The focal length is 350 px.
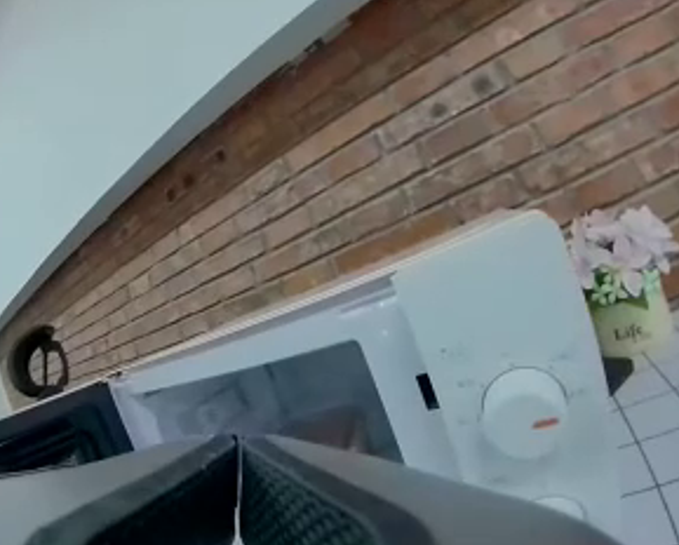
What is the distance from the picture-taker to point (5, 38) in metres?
0.916

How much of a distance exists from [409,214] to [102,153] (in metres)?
0.756

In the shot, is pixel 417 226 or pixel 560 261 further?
pixel 417 226

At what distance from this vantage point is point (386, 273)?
8.35 inches

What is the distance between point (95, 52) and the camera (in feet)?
2.308

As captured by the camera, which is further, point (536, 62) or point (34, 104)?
point (34, 104)

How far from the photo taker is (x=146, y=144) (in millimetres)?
680

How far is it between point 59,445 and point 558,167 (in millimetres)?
774

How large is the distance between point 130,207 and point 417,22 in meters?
0.887

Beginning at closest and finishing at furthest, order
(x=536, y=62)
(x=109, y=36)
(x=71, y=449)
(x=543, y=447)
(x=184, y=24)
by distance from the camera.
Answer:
(x=543, y=447)
(x=71, y=449)
(x=536, y=62)
(x=184, y=24)
(x=109, y=36)

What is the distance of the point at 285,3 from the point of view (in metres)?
0.522

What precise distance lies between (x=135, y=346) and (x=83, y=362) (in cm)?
44.7

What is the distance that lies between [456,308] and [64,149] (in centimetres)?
113.5

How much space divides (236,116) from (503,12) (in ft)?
1.885

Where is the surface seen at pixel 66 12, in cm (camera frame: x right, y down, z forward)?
(-79.1, -84.0, 73.3)

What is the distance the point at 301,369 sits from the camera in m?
0.569

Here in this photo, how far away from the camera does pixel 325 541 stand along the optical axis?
0.070 metres

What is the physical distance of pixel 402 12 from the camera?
588 mm

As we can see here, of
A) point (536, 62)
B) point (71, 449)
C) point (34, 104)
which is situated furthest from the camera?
point (34, 104)

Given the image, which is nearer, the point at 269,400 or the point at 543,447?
the point at 543,447

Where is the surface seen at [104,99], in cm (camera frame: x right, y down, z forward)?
(-57.6, -45.6, 71.4)

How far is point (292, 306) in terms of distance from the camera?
24.1 cm

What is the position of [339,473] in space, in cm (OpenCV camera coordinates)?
(0.2, 5.1, 8.5)
